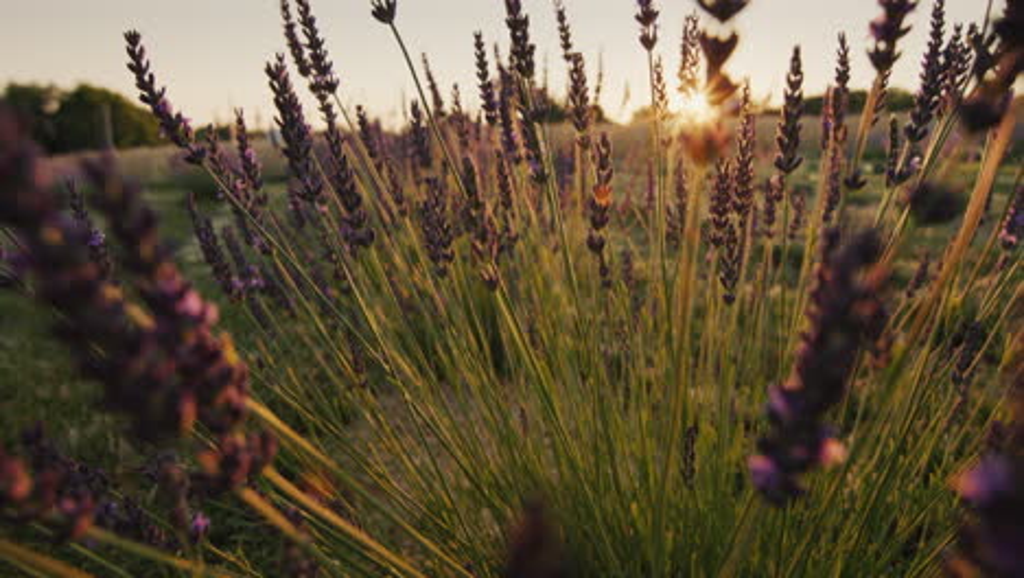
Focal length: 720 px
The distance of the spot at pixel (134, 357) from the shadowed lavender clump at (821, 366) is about 5.6 in.
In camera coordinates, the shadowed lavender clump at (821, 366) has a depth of 5.9 in.
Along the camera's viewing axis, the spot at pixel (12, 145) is 5.7 in out.
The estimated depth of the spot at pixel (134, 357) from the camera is 5.9 in.
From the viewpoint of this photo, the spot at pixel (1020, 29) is 6.4 in away.
